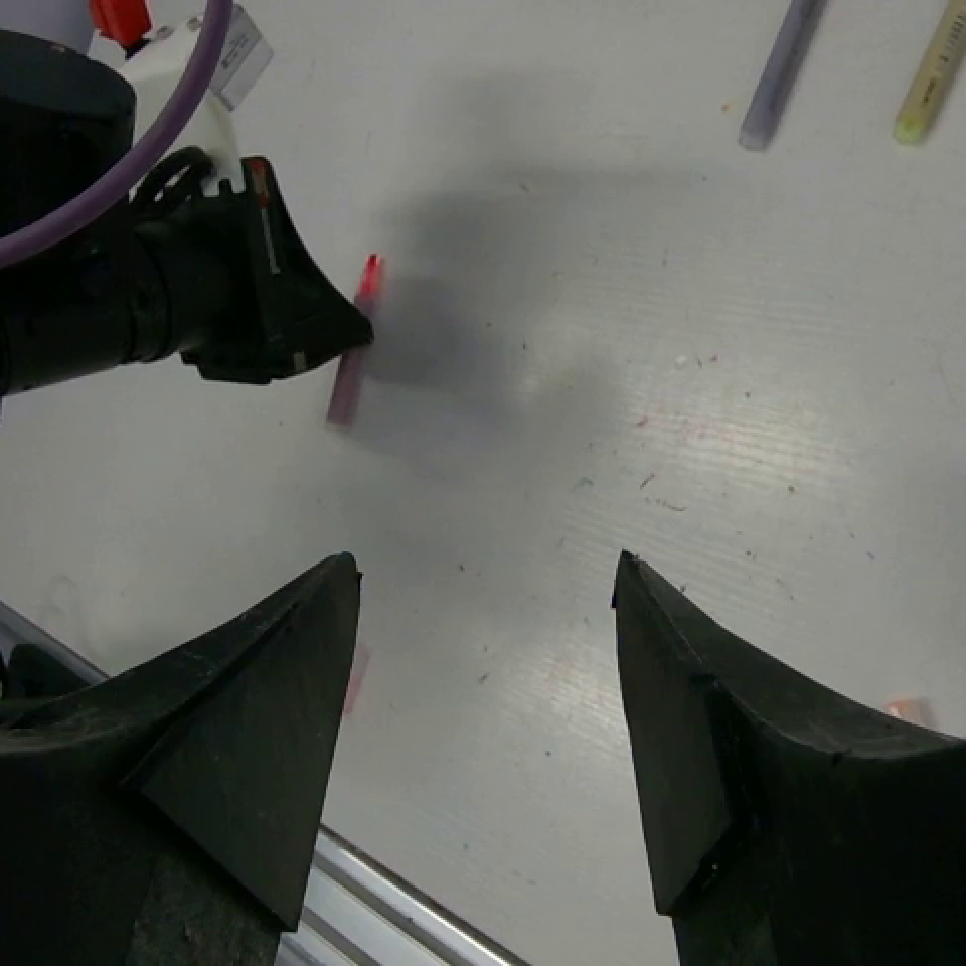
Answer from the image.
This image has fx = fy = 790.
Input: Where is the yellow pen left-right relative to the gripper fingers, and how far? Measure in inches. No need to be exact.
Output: right: 7
